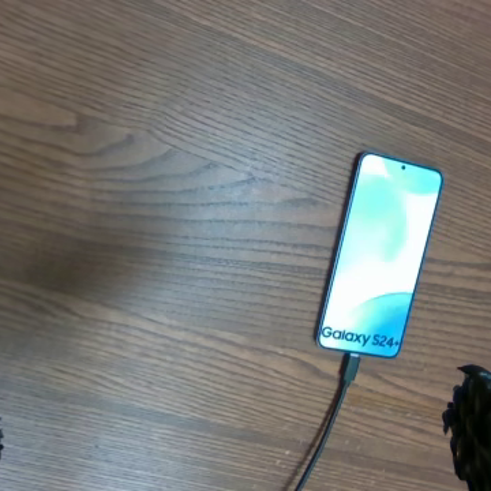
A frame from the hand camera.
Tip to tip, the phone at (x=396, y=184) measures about 15.5 centimetres.
